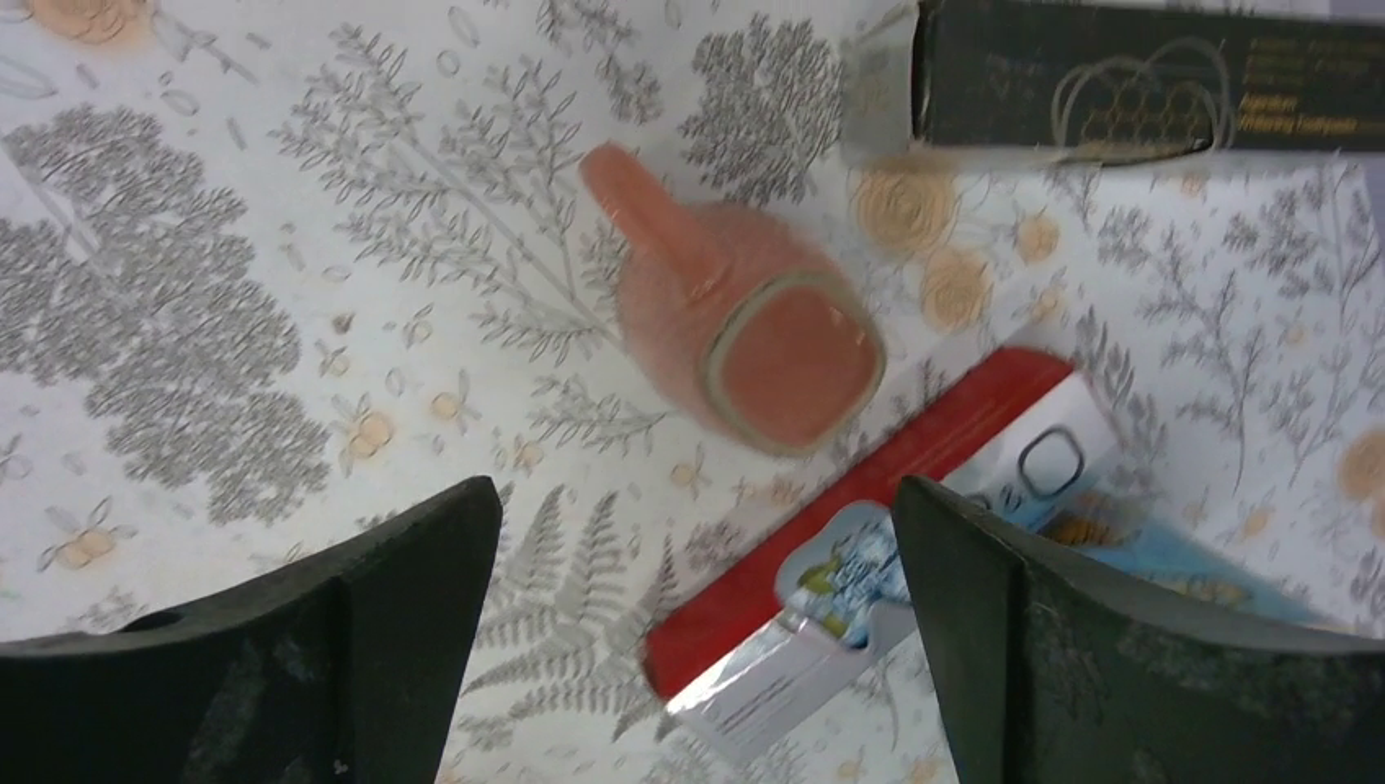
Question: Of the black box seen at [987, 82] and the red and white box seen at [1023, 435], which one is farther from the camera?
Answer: red and white box

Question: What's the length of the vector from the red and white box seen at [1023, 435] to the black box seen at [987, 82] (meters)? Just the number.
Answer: 0.116

